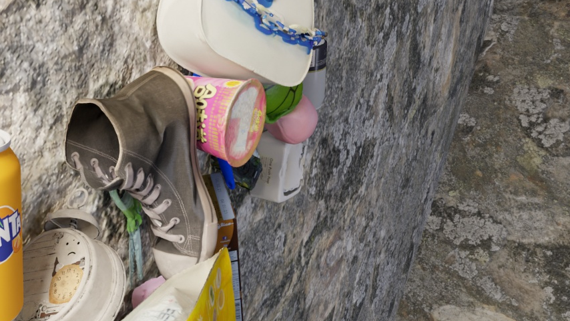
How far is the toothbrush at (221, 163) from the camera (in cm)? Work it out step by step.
Edges: (191, 73), (227, 187)
Real size parallel to the image plane ≈ 15.4 cm
Size in the image = √((227 − 191)² + (187 − 73)²) = 120 px
Focal length ≈ 610 px
Depth = focal length × real size ÷ size in the image = 610 × 15.4 ÷ 120 = 78.3 cm
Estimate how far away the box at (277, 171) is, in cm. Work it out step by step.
Edges: (268, 132), (258, 198)
Real size parallel to the image plane ≈ 10.6 cm
Size in the image = √((268 − 258)² + (198 − 132)²) = 67 px
Depth = focal length × real size ÷ size in the image = 610 × 10.6 ÷ 67 = 96.5 cm
